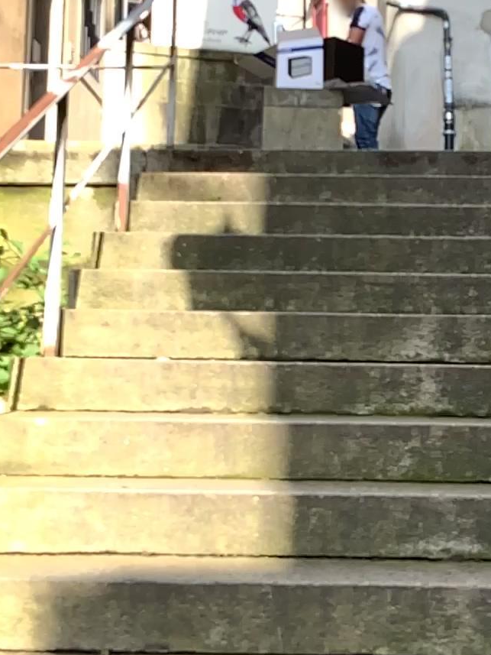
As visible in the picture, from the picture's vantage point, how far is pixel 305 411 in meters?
3.64

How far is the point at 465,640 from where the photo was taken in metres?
2.79

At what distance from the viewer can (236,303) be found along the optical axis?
4372 mm

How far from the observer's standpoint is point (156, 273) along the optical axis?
4650mm

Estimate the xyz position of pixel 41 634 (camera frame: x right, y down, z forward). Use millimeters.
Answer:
(-462, 702, 2900)

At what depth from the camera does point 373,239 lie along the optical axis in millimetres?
4862

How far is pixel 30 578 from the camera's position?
3.04 metres

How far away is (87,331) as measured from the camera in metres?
4.23

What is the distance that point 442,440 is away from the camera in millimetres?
3446

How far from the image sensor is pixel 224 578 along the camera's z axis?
9.91 ft
